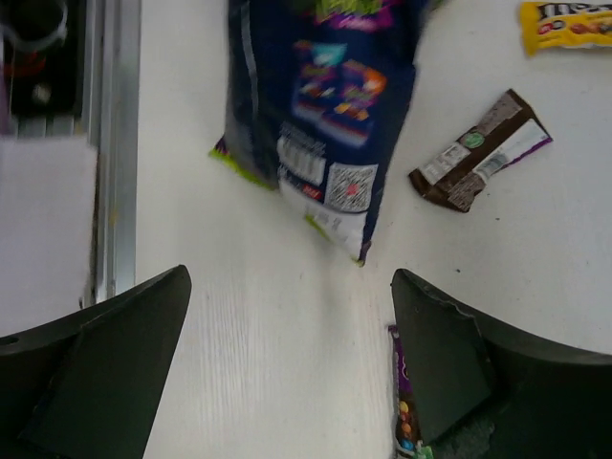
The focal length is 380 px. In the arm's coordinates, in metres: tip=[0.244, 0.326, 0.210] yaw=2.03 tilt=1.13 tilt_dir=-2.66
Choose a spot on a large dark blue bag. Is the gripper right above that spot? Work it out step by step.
Large dark blue bag: pixel (321, 69)
Where the gripper would land: (308, 304)
Error right in the picture ≈ 0.012 m
Error up in the picture ≈ 0.110 m
Picture right, in the arm's axes = (cos(yaw), sin(yaw)) = (cos(2.03), sin(2.03)) = (-0.443, 0.896)
Picture up, in the arm's axes = (-sin(yaw), cos(yaw)) = (-0.896, -0.443)
Move = error right × picture right + error up × picture up = 0.012 × (-0.443, 0.896) + 0.110 × (-0.896, -0.443) = (-0.104, -0.038) m
Target = tip + move = (0.244, 0.326) + (-0.104, -0.038) = (0.140, 0.288) m
Distance to move = √((-0.104)² + (-0.038)²) = 0.111 m
Lined up (within 0.02 m)? 0.111 ≥ 0.02, so no
